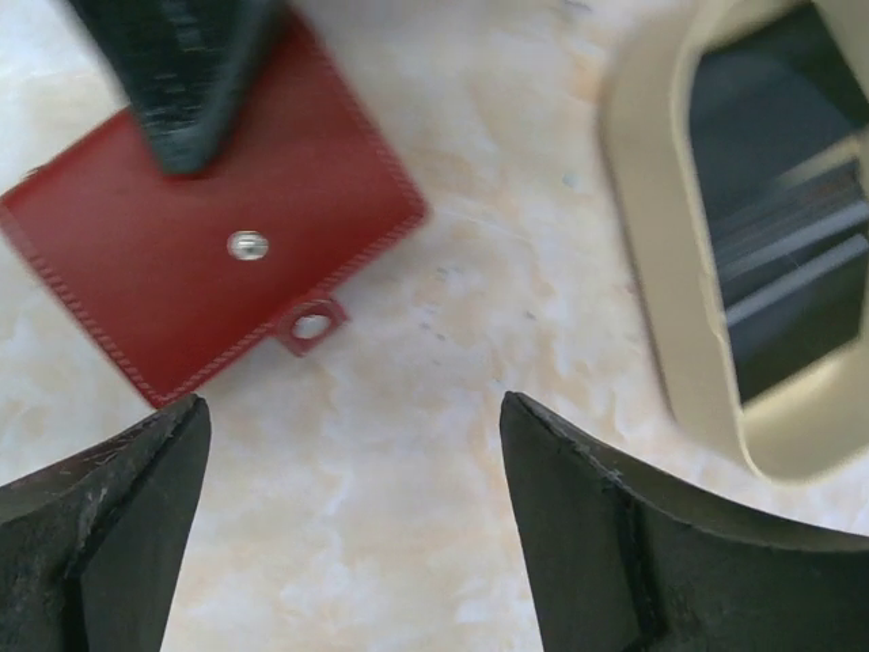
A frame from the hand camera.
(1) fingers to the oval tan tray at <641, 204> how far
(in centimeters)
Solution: 13.4 cm
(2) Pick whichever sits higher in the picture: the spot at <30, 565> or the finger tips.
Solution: The finger tips
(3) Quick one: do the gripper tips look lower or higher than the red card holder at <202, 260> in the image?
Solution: Lower
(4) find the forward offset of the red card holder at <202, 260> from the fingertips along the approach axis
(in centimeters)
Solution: 4.3 cm
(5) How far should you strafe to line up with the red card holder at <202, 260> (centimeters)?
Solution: Left: 4.3 cm
